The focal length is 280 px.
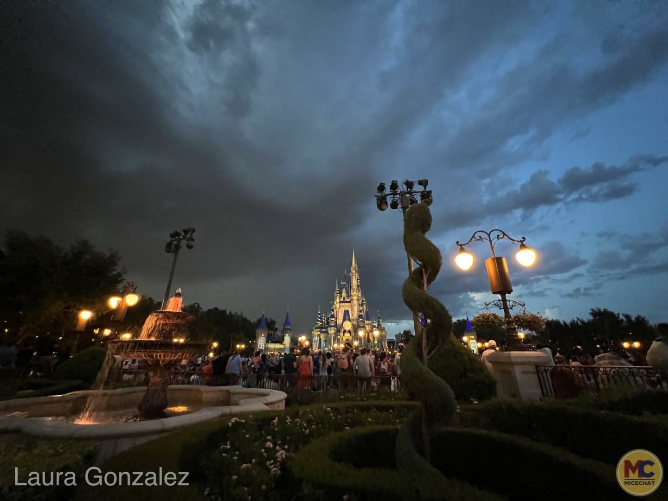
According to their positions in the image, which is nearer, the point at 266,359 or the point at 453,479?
the point at 453,479

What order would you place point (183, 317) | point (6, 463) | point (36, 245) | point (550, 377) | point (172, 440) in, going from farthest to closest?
point (36, 245)
point (183, 317)
point (550, 377)
point (172, 440)
point (6, 463)

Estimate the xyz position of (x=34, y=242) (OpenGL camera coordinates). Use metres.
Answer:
(-23.17, 0.63, -21.48)

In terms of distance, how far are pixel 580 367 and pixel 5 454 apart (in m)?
10.3

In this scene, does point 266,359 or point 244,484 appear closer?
point 244,484

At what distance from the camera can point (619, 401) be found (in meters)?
4.70

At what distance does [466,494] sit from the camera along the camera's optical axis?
267 cm

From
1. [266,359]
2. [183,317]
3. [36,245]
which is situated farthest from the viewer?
[36,245]

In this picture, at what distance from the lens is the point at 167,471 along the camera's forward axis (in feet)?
11.6

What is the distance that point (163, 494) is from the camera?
114 inches

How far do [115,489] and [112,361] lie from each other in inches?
319

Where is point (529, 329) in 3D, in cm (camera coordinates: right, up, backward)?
(588, -238, -837)

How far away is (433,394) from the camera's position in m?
3.96

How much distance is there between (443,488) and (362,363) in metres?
11.0

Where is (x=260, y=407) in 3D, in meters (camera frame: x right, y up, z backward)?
(-1.77, -3.79, -6.68)

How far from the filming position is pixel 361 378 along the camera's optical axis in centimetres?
1307

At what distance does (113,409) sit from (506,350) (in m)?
12.7

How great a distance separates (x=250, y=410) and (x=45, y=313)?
24922 millimetres

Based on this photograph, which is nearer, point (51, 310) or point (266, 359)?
point (266, 359)

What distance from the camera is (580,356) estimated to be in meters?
14.3

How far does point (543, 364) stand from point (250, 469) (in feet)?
25.7

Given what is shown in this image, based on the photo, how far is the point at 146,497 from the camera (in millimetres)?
2826

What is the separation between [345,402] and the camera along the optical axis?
321 inches
